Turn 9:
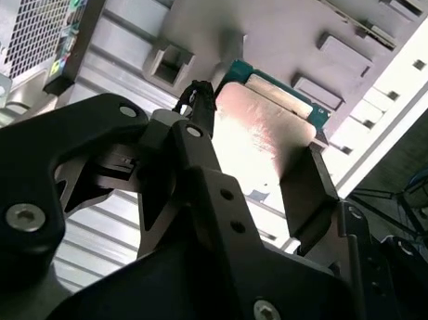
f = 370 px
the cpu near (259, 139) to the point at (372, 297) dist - 82 millimetres
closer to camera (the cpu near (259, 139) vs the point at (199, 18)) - The cpu near (259, 139)
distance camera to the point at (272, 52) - 370 millimetres
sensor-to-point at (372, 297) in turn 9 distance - 81 millimetres
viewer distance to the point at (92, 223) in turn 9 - 507 millimetres
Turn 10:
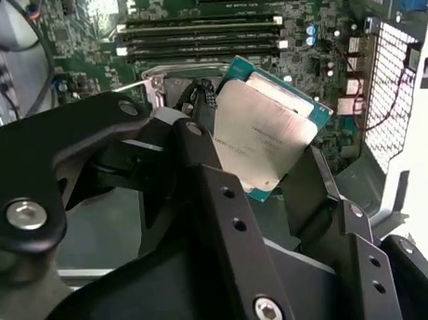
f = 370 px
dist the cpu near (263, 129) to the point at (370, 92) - 216 millimetres
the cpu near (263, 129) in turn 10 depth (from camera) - 149 millimetres
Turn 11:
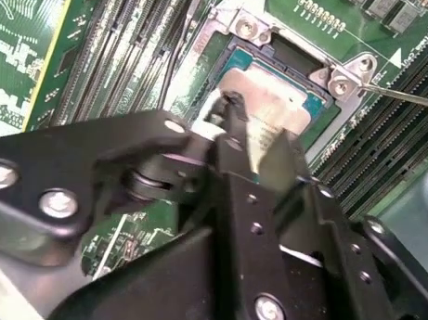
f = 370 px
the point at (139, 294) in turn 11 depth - 63 millimetres
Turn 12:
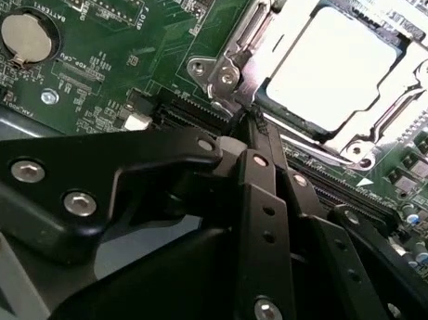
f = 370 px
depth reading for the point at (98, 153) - 91 millimetres
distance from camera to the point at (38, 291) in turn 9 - 67 millimetres
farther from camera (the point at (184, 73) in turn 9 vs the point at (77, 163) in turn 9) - The point at (184, 73) in turn 9
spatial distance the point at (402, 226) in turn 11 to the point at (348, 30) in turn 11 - 100 millimetres
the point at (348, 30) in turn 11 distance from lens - 145 millimetres
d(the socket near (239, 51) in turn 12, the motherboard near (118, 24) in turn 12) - 51 millimetres
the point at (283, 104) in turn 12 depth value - 158 millimetres
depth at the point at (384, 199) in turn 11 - 186 millimetres
